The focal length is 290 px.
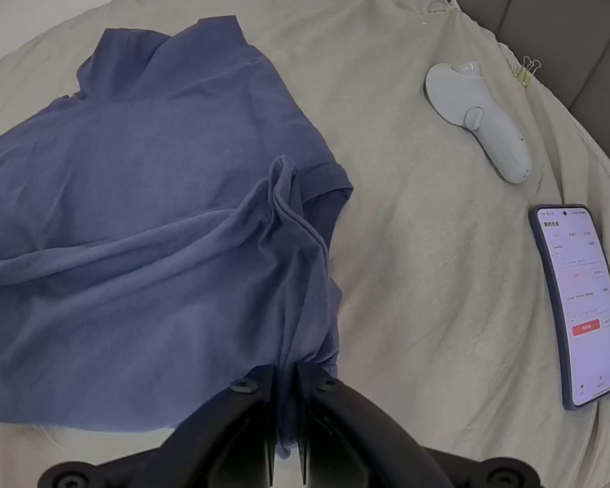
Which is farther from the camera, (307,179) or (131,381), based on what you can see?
(307,179)

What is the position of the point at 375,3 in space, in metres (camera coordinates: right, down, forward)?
(0.111, -0.361, 0.329)

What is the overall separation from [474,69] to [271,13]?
0.899 ft

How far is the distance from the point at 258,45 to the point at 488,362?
0.350m

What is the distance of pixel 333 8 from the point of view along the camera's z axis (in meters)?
0.315

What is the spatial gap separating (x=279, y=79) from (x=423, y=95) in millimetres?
132

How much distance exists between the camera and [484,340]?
151mm

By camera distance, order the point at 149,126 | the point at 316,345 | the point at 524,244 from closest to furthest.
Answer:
the point at 316,345 < the point at 524,244 < the point at 149,126

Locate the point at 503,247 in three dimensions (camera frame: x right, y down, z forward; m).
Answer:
(0.143, 0.003, 0.178)

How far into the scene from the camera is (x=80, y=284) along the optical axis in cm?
15.1

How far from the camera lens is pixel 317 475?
75 mm

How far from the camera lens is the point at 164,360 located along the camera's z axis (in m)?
0.141

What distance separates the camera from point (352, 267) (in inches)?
6.65

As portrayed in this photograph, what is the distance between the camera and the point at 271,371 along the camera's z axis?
98 millimetres

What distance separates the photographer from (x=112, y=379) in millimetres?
133

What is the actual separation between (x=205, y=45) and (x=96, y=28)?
407mm

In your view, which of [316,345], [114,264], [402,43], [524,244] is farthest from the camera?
[402,43]

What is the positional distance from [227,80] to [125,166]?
0.377 feet

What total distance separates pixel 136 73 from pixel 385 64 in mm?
252

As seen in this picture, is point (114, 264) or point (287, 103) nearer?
point (114, 264)

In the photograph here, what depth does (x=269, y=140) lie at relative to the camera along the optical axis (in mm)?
198

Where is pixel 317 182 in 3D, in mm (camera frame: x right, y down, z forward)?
(8, -38, 179)

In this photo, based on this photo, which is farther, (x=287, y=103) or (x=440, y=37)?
(x=440, y=37)
